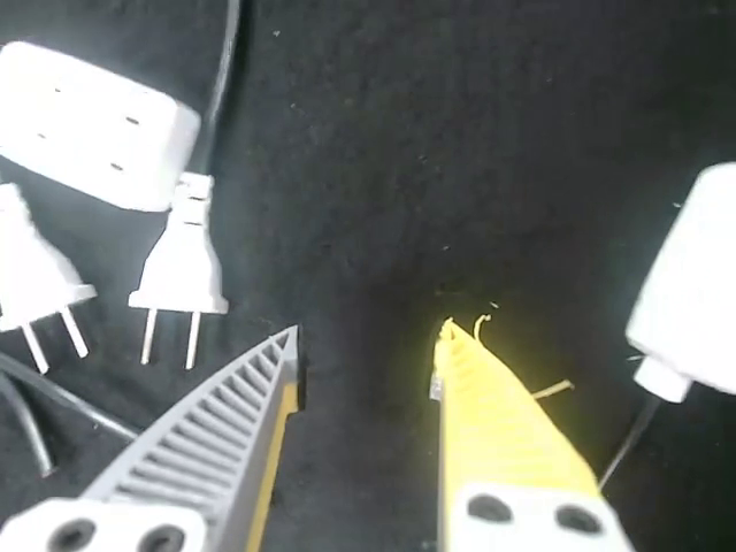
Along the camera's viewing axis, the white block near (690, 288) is 12.0cm out.
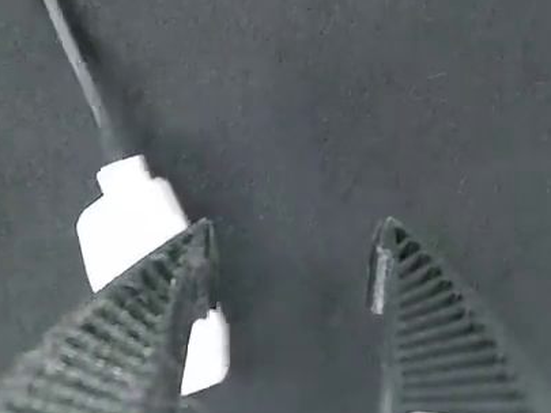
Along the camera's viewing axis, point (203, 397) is 18.4cm out.
